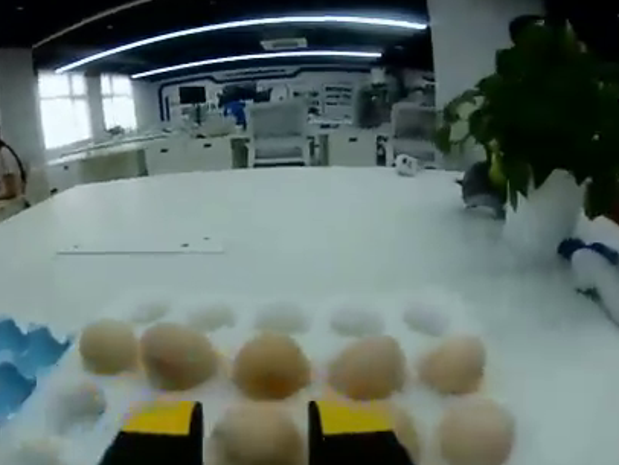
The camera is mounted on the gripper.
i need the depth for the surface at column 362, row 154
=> It's roughly 97.8in from the lens.
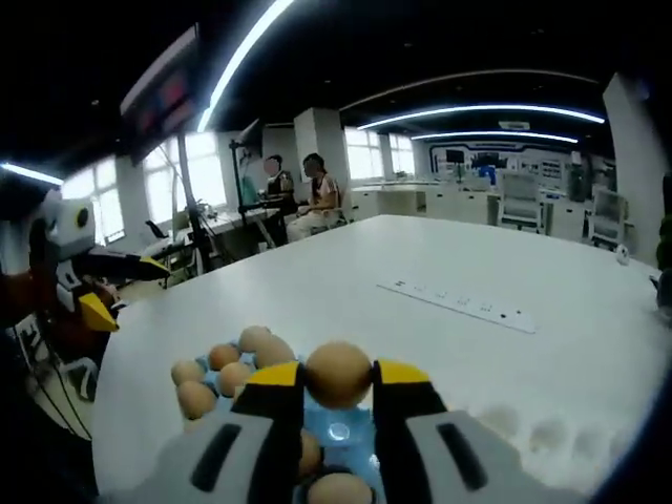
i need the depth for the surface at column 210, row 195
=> It's roughly 142.7in from the lens.
